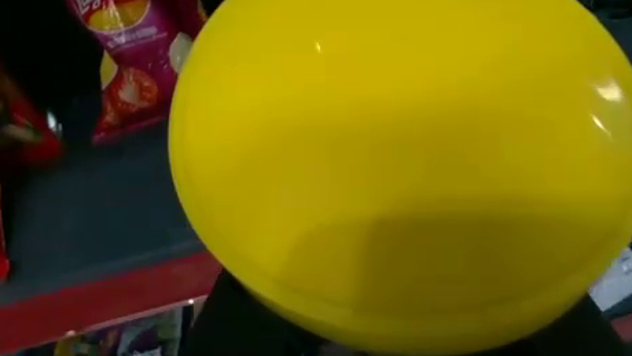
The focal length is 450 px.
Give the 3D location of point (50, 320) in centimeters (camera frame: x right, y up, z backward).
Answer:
(-20.1, -10.9, -35.1)

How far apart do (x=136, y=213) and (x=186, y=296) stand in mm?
90

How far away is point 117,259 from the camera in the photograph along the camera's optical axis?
0.352m

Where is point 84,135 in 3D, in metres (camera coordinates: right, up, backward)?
(-0.242, 0.045, -0.484)

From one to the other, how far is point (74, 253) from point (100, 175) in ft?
0.300

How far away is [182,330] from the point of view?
745mm

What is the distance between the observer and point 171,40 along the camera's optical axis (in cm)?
42.8

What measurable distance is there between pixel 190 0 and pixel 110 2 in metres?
0.083

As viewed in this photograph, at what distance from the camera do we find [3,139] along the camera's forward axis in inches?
18.04

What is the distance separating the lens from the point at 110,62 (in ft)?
1.465

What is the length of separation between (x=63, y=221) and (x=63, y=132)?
0.140 m

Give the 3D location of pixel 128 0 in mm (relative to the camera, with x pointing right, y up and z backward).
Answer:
(-169, 161, -414)

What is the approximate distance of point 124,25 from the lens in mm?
417

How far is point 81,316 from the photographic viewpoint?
1.145 ft

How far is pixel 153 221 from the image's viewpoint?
37.3 centimetres

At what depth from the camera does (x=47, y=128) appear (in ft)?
1.556

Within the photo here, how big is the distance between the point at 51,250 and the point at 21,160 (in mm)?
149

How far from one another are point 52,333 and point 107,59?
253mm
